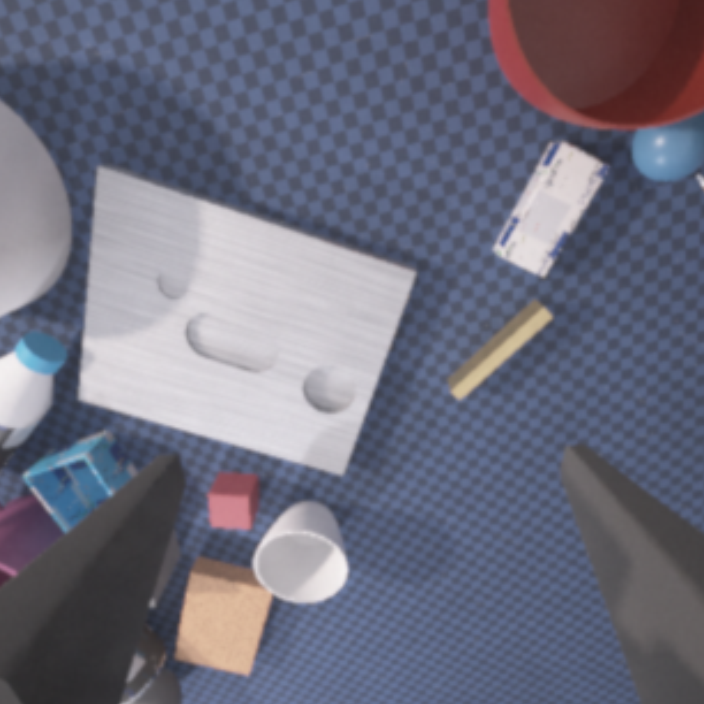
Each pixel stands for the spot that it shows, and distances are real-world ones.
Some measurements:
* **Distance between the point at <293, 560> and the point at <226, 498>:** 9.0 cm
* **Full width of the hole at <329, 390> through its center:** 4.0 cm
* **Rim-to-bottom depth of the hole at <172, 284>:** 0.3 cm
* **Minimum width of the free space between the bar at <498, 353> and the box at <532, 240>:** 2.1 cm
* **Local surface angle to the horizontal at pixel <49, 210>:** 89 deg
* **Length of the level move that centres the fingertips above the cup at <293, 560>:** 23.5 cm
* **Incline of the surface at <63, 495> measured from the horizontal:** 90 deg
